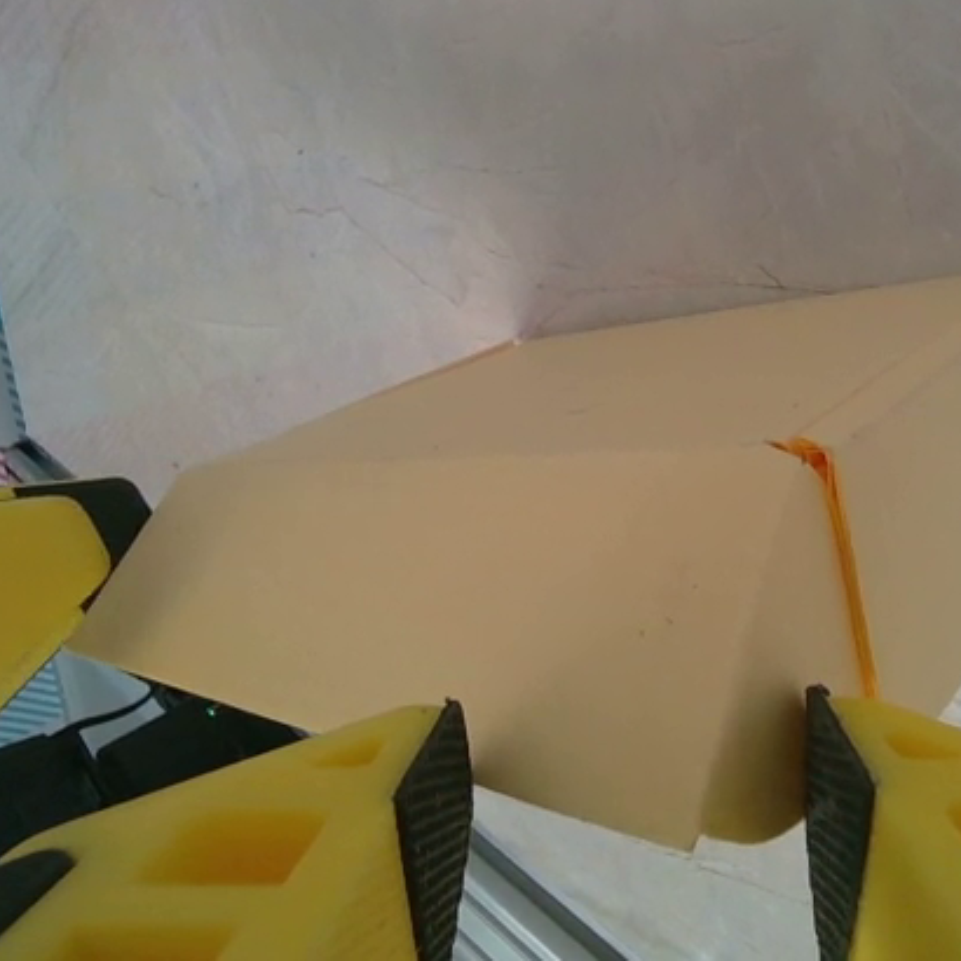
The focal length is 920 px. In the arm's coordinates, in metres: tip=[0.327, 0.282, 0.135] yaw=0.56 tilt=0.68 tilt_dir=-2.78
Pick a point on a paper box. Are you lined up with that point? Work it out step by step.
Paper box: pixel (561, 533)
Going straight down, the gripper lands at: (629, 748)
Error right in the image: about -0.018 m
Error up in the image: about 0.014 m
Image right, in the arm's axes = (cos(yaw), sin(yaw)) = (cos(0.56), sin(0.56)) = (0.847, 0.531)
Image up, in the arm's axes = (-sin(yaw), cos(yaw)) = (-0.531, 0.847)
Move = error right * image right + error up * image up = -0.018 * (0.847, 0.531) + 0.014 * (-0.531, 0.847) = (-0.023, 0.002) m
Goal = tip + move = (0.327, 0.282) + (-0.023, 0.002) = (0.304, 0.284) m
Distance to move = sqrt((-0.023)^2 + 0.002^2) = 0.023 m
Lined up (within 0.02 m)? 0.023 >= 0.02, so no
